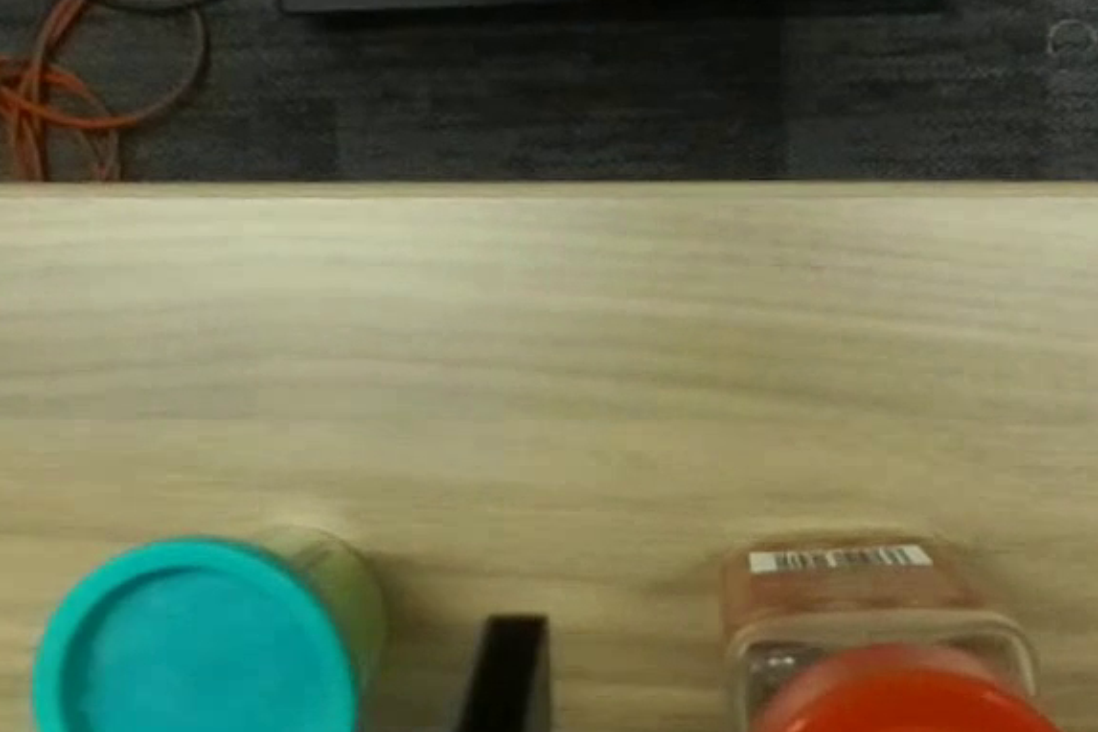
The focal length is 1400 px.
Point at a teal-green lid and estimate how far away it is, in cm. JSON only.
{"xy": [192, 669], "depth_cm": 22.6}
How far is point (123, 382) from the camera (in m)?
0.27
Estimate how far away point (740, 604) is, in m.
0.23
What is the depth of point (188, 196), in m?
0.27
